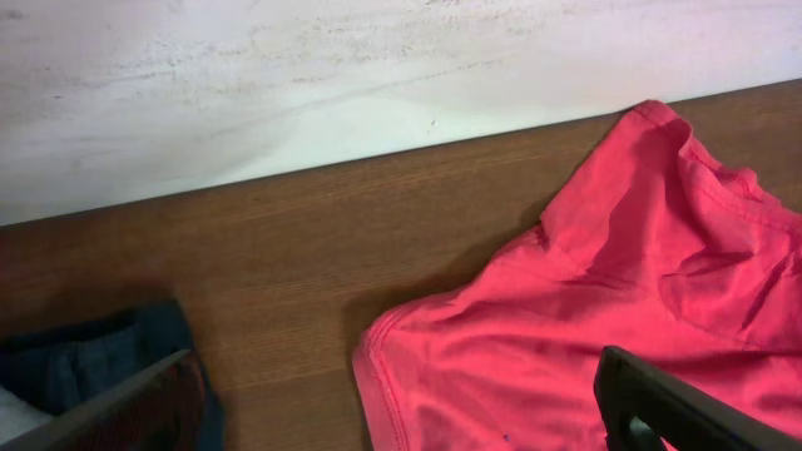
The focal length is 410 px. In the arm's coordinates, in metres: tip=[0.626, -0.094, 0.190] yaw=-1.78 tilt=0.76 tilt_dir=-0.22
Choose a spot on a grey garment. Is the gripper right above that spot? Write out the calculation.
Grey garment: at (23, 419)
Where the gripper would land: (397, 358)
Gap right in the image ≈ -0.193 m
Gap up in the image ≈ -0.032 m
Image right, in the arm's axes = (cos(yaw), sin(yaw)) = (cos(-1.78), sin(-1.78)) = (-0.208, -0.978)
Image up, in the arm's axes = (-sin(yaw), cos(yaw)) = (0.978, -0.208)
Move = gap right × image right + gap up × image up = -0.193 × (-0.208, -0.978) + (-0.032) × (0.978, -0.208) = (0.009, 0.195) m
Target = tip + move = (0.626, -0.094) + (0.009, 0.195) = (0.635, 0.101) m
Length of the move = √(0.009² + 0.195²) = 0.195 m
Lined up (within 0.02 m)? 0.195 ≥ 0.02, so no
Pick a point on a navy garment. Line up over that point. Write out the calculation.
Navy garment: at (65, 362)
Where the gripper would land: (397, 358)
Gap right in the image ≈ -0.184 m
Gap up in the image ≈ -0.004 m
Image right, in the arm's axes = (cos(yaw), sin(yaw)) = (cos(-1.78), sin(-1.78)) = (-0.208, -0.978)
Image up, in the arm's axes = (-sin(yaw), cos(yaw)) = (0.978, -0.208)
Move = gap right × image right + gap up × image up = -0.184 × (-0.208, -0.978) + (-0.004) × (0.978, -0.208) = (0.034, 0.181) m
Target = tip + move = (0.626, -0.094) + (0.034, 0.181) = (0.660, 0.087) m
Length of the move = √(0.034² + 0.181²) = 0.184 m
Lined up already (within 0.02 m)? 0.184 ≥ 0.02, so no
